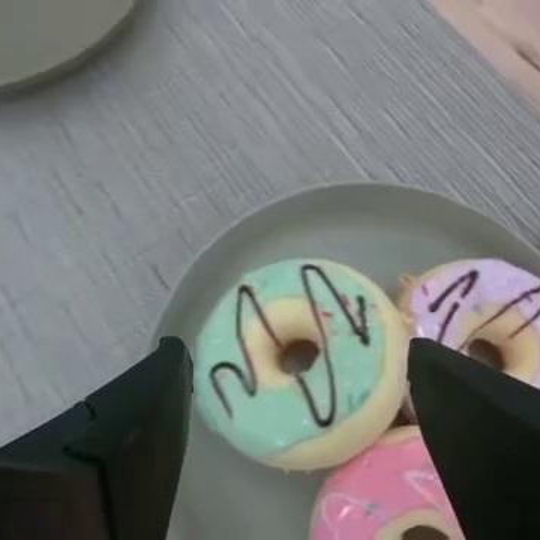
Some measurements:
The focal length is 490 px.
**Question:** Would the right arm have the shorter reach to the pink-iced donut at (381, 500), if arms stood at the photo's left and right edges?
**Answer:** yes

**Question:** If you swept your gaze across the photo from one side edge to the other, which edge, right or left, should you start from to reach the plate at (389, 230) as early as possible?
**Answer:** right

